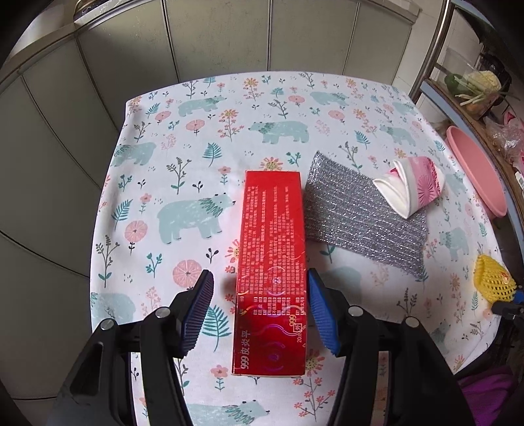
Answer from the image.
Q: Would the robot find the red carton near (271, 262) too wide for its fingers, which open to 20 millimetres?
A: yes
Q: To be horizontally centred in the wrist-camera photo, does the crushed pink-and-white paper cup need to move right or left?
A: left
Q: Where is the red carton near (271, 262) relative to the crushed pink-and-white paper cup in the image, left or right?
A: left
